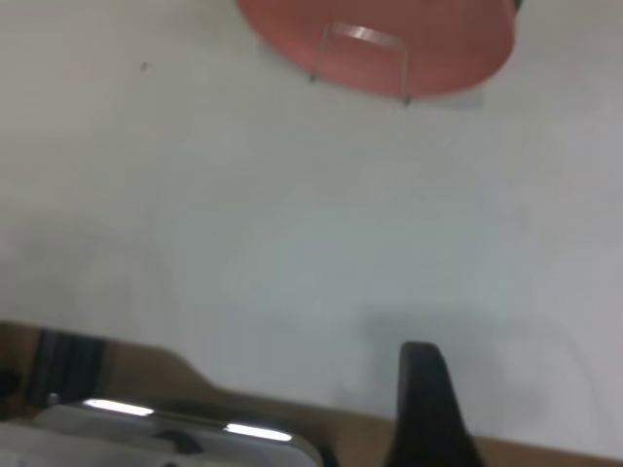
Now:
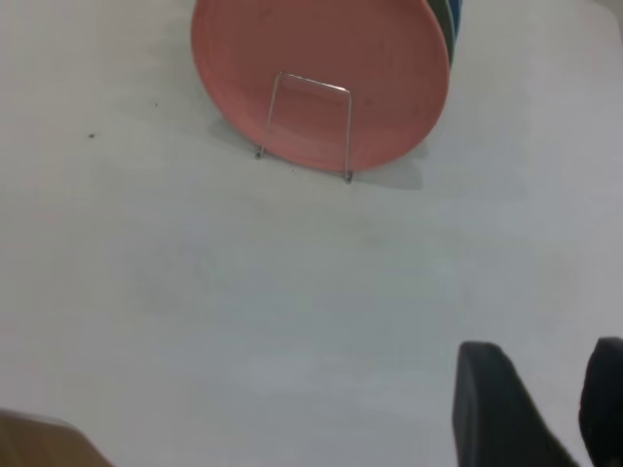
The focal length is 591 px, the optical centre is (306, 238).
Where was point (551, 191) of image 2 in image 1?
out of view
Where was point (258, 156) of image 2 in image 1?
[311, 79]
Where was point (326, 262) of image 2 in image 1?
[380, 200]
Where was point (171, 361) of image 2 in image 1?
[242, 302]
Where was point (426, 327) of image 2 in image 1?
[474, 265]
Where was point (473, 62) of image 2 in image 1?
out of view
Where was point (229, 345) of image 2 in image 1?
[291, 287]
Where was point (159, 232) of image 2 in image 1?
[219, 174]
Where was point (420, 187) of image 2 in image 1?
[481, 108]
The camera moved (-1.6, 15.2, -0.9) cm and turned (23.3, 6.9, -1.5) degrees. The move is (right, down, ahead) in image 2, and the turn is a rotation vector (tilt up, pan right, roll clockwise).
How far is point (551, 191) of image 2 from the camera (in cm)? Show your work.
In image 1: out of view, so can't triangulate
Depth ≈ 54.5 cm
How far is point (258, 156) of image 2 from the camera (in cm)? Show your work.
In image 1: (311, 79)
Lens distortion: small
Without the rotation = (311, 79) rotated by (-23.3, -6.9, 1.5) degrees = (240, 323)
Shift in y = 323 - 156 = 167 px
Pixels from centre = 323 - 238 = 85 px
Depth = (focal length * move down - pixels from centre * move ahead) / shift = (591 * 15.2 - 85 * (-0.9)) / 167 = (8983.2 - (-76.5)) / 167 = 9059.7 / 167 = 54.2 cm
